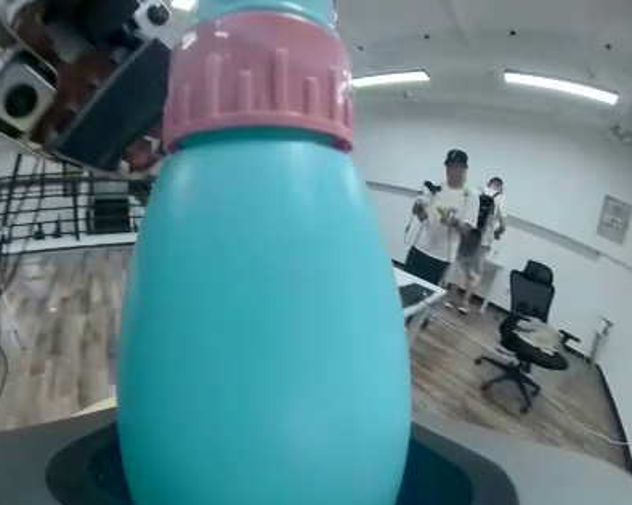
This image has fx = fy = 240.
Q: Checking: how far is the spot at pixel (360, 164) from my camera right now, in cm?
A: about 586.2 cm
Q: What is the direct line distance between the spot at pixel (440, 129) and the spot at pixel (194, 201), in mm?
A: about 5594 mm
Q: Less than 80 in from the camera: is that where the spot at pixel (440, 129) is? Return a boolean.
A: false
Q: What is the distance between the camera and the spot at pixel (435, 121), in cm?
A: about 450.1 cm
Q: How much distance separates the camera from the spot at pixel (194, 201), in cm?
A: about 10.0 cm
